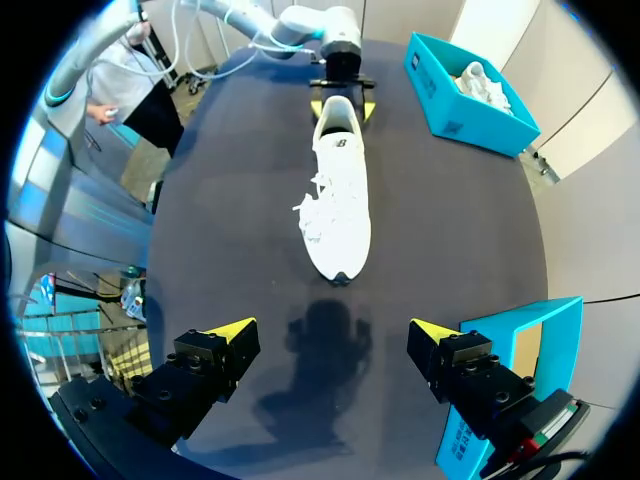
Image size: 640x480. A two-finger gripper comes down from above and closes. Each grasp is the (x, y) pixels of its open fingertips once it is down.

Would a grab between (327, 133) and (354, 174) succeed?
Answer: No

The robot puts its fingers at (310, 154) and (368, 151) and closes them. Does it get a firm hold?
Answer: Yes

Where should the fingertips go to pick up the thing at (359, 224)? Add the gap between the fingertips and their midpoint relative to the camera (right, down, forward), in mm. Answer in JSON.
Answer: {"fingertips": [[311, 176], [368, 179]], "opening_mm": 85, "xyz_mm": [9, -100, 294]}

